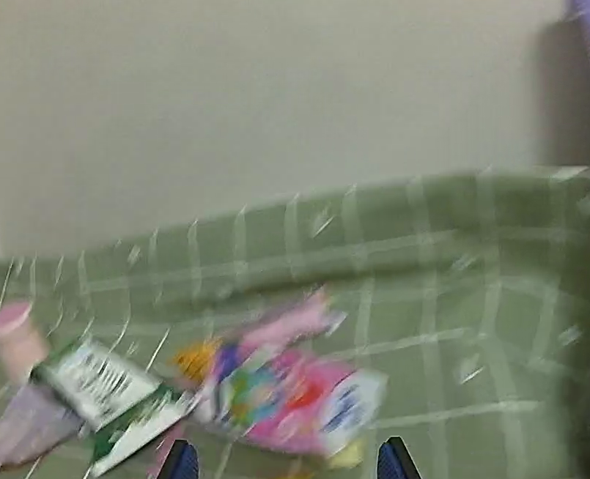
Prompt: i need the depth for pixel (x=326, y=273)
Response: 0.332 m

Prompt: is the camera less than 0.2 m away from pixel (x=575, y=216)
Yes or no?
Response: no

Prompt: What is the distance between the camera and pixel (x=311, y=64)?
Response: 0.321 m

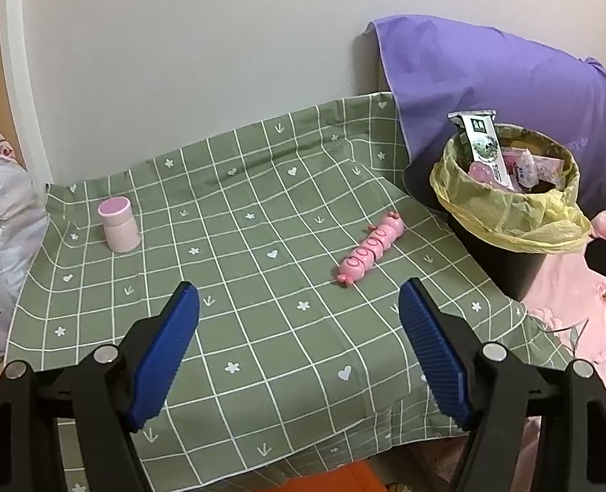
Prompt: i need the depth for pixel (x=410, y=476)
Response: 0.793 m

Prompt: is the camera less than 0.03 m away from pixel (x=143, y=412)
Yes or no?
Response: no

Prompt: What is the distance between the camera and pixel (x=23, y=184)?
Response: 0.312 m

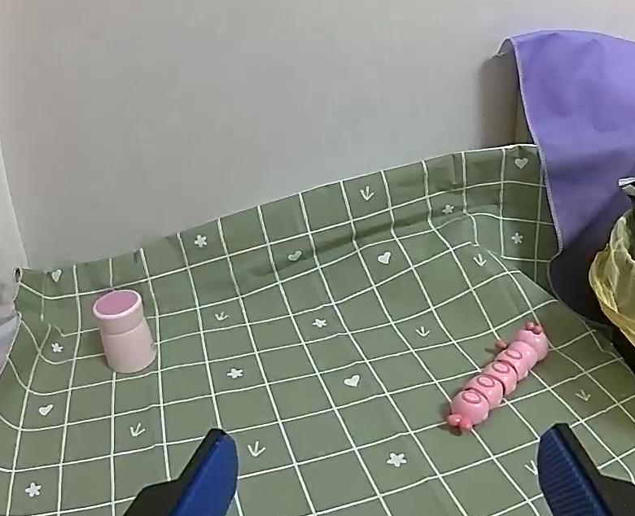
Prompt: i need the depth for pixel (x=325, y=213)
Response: 0.546 m

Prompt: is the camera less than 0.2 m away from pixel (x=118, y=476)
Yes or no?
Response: no

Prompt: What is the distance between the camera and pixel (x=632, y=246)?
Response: 0.419 m

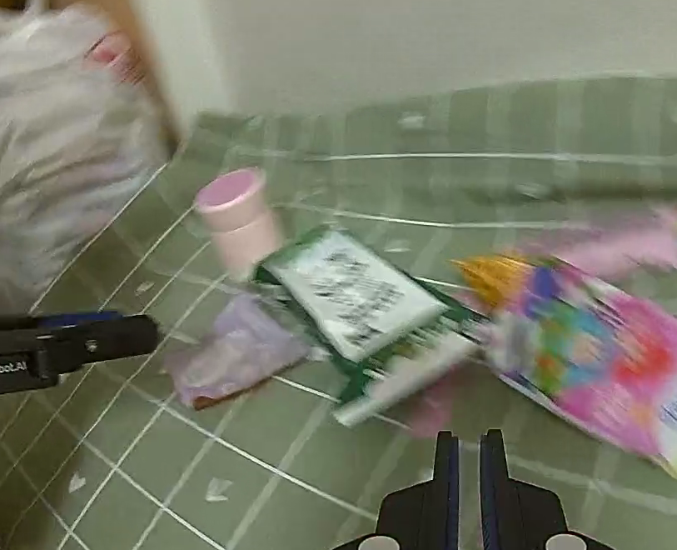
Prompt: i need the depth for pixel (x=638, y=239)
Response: 0.228 m

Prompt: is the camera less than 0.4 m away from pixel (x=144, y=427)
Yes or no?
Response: yes

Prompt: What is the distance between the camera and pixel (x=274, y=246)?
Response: 0.355 m

